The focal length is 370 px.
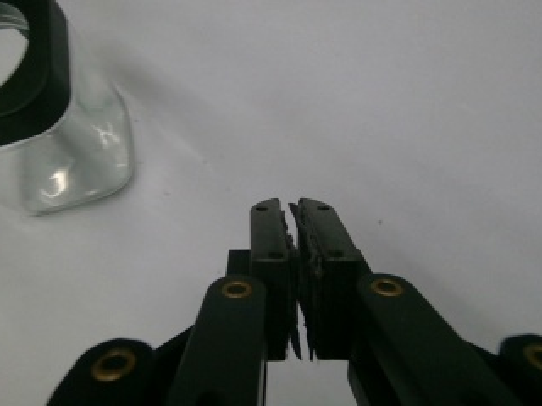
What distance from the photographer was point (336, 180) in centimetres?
19.9

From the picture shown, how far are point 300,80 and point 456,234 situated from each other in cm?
12.3

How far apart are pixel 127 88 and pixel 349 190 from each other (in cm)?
15.1

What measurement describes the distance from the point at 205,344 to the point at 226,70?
0.205m

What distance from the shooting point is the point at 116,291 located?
0.184 m

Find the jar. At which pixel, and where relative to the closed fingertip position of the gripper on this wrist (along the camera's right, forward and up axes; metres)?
(17, 119), offset (-0.094, 0.013, 0.036)

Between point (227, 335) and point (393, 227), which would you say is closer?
point (227, 335)

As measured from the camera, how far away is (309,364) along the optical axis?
16.8cm

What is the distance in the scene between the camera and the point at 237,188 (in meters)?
0.200

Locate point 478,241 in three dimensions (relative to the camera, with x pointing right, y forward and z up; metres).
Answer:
(0.102, 0.183, -0.019)

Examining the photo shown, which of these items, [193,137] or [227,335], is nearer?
[227,335]

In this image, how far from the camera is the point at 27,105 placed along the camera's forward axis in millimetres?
125

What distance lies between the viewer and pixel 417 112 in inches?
8.31

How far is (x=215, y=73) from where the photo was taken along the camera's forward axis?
0.229 metres

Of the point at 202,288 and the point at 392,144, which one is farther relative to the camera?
the point at 392,144

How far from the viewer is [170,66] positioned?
0.764ft

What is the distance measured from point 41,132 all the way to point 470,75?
22.4cm

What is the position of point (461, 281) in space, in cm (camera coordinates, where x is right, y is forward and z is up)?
(9.0, 17.7, -3.7)
